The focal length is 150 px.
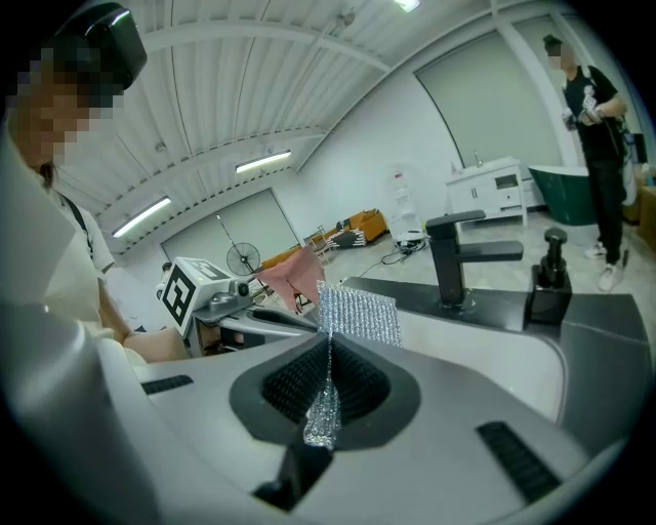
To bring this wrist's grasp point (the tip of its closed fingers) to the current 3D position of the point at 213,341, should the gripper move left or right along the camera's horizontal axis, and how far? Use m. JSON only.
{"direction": "left", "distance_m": 0.120}

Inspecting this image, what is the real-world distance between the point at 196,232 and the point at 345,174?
4.09 metres

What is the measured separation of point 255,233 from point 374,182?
338.1cm

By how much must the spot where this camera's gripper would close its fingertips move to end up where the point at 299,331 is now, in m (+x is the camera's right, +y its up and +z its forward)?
(-0.022, -0.018, 0.039)

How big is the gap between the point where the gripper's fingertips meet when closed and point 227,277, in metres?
0.15

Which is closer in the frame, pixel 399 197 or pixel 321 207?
pixel 399 197

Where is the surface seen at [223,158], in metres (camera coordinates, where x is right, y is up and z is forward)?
(-1.697, 1.651, 1.963)

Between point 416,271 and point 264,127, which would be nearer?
point 416,271

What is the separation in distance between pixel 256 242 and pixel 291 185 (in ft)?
6.76

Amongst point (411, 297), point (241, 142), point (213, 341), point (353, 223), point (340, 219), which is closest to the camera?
point (213, 341)

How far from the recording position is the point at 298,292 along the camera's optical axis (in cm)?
147.6

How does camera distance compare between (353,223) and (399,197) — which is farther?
(353,223)

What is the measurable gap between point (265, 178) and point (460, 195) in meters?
4.64

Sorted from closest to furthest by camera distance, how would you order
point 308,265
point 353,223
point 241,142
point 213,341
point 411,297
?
point 213,341, point 411,297, point 308,265, point 241,142, point 353,223

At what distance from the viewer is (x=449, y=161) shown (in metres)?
1.76

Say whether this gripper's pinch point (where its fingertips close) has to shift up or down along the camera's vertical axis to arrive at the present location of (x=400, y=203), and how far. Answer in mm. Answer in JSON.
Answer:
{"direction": "up", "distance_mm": 1042}

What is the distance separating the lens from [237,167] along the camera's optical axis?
2.22m

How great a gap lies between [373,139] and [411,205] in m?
1.43

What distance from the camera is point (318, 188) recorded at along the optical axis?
424.8 centimetres

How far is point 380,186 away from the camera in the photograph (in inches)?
112.81

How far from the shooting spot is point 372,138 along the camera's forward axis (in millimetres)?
2408

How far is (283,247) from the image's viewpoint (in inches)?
180.35

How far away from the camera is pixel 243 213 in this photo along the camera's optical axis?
3.97 meters

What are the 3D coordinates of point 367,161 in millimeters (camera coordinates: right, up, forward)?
(775, 1986, 2765)

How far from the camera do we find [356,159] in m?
2.91

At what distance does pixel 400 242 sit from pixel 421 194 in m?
1.09

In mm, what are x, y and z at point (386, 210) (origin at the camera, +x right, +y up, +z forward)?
(1222, 1044, 3071)
